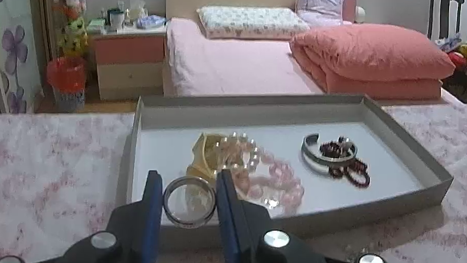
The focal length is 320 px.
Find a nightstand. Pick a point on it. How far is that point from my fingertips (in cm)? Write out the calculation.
Where the fingertips would meet: at (189, 185), depth ≈ 13.1 cm
Nightstand: at (129, 56), depth ≈ 190.7 cm
Ahead = object depth - fingertip depth = 190.7 - 13.1 = 177.6 cm
Right of the fingertips ≈ -37.1 cm
Down from the fingertips ≈ -32.2 cm
Total distance = sqrt(ahead^2 + right^2 + down^2) = sqrt(177.6^2 + (-37.1)^2 + (-32.2)^2) = 184.3 cm
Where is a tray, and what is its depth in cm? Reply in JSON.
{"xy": [409, 180], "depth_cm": 28.9}
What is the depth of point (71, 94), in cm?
183.9
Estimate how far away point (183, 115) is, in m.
0.39
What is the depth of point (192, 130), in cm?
38.2
